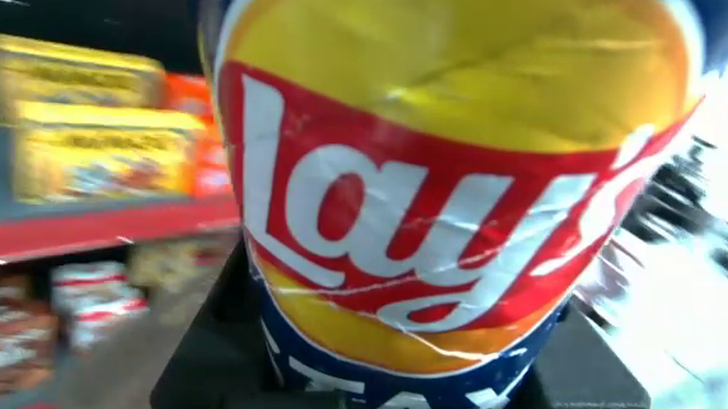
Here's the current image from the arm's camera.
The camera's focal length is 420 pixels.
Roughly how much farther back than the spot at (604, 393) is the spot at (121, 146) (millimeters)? 370 millimeters
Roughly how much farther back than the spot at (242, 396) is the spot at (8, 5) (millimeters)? 438 millimeters
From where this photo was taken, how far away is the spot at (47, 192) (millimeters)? 431 millimeters
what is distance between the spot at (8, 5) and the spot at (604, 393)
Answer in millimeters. 708 millimeters
